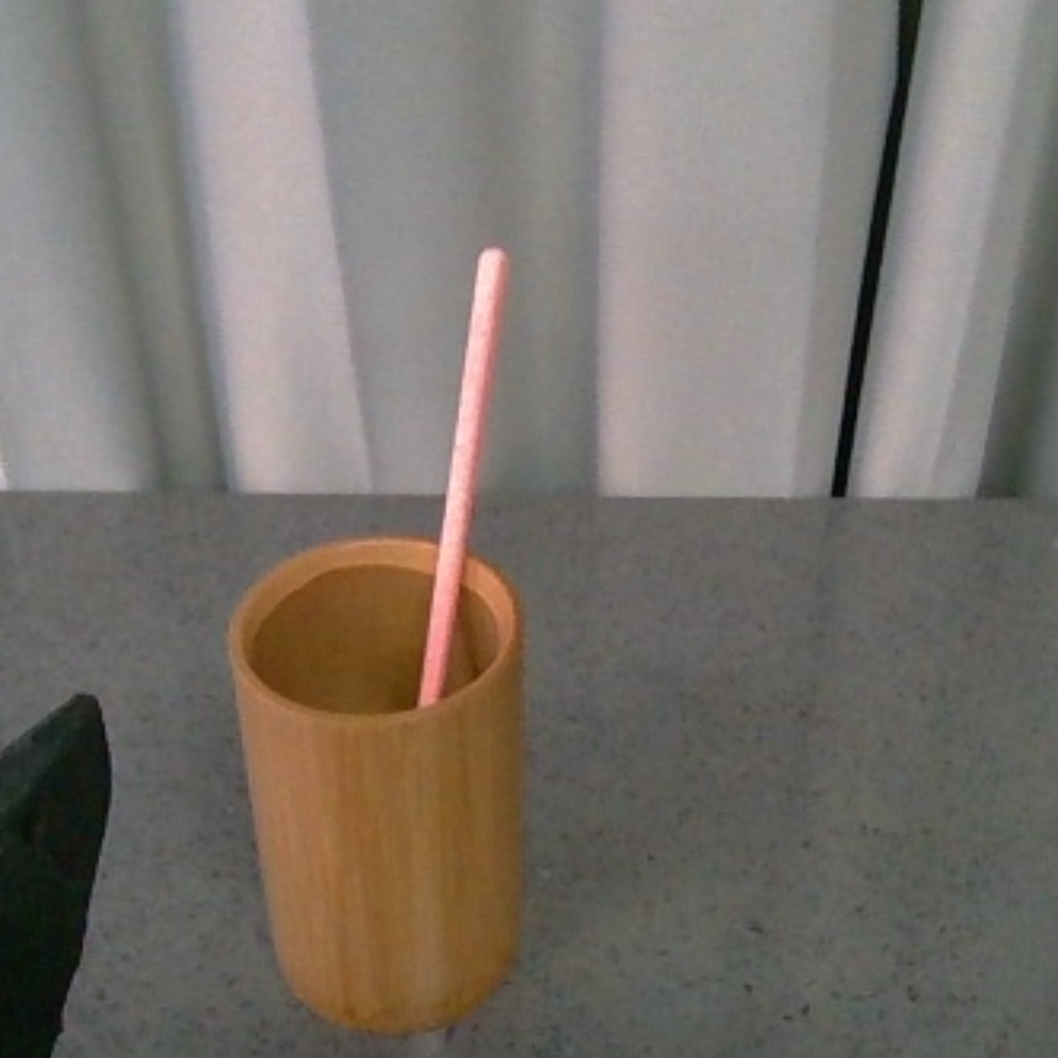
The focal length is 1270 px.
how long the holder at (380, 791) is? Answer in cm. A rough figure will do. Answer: 15 cm
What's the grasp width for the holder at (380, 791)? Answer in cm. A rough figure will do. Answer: 8 cm
